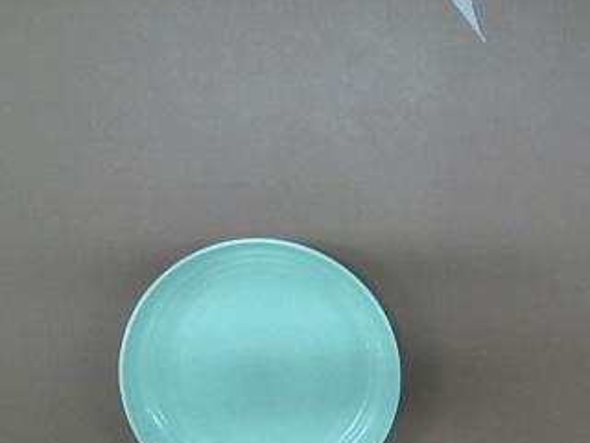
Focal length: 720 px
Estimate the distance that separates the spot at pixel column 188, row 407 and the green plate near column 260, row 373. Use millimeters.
59 mm
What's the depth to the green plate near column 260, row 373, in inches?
20.4 in
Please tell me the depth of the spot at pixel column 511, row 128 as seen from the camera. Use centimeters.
49.7 cm
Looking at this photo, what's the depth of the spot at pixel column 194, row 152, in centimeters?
51.1 cm
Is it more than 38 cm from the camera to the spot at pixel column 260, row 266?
Yes
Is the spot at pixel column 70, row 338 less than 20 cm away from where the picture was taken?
No
